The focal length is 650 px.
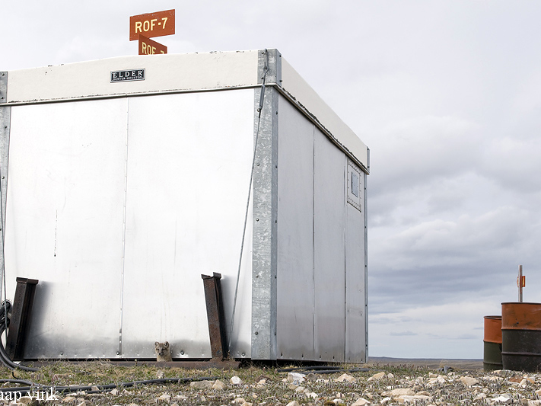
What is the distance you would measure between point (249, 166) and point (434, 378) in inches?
120

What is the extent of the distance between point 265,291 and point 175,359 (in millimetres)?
1305

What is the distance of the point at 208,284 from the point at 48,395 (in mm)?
2579

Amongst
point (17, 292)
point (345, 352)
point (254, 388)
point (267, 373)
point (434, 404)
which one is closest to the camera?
point (434, 404)

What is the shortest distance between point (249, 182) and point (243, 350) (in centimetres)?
186

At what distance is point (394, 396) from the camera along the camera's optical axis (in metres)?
4.80

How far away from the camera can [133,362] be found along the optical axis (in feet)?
24.1

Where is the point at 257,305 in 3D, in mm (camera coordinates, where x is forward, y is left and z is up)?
(7078, 141, -1124)

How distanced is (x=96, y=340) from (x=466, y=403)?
15.3ft

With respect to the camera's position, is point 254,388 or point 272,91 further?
point 272,91

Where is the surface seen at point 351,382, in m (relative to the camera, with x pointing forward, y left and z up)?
(5.82, -0.73, -1.61)

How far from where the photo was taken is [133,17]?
1013 cm

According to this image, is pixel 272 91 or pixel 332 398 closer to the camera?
pixel 332 398

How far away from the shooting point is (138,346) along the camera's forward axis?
24.5 ft

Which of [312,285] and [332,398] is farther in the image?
[312,285]

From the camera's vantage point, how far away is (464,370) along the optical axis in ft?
30.4

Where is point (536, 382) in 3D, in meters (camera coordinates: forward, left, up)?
(6.09, -2.51, -1.69)

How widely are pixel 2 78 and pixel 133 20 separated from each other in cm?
236

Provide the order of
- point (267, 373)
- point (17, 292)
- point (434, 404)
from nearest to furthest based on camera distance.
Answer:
point (434, 404) < point (267, 373) < point (17, 292)

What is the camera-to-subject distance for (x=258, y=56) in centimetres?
757

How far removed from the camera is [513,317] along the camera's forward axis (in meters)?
10.3

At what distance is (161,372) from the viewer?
20.8ft

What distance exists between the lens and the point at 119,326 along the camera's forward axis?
7577mm
